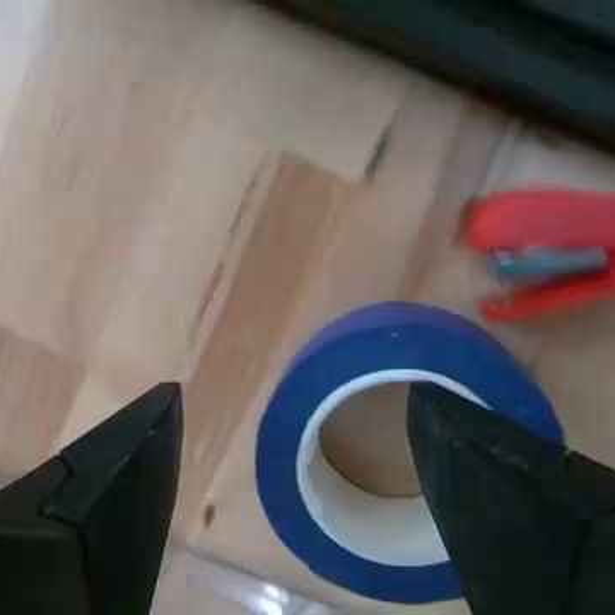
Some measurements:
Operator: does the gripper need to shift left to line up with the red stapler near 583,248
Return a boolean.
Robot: false
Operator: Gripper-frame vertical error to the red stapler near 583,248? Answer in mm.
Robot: 29 mm up
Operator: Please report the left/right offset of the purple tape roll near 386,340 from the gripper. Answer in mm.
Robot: 17 mm to the right
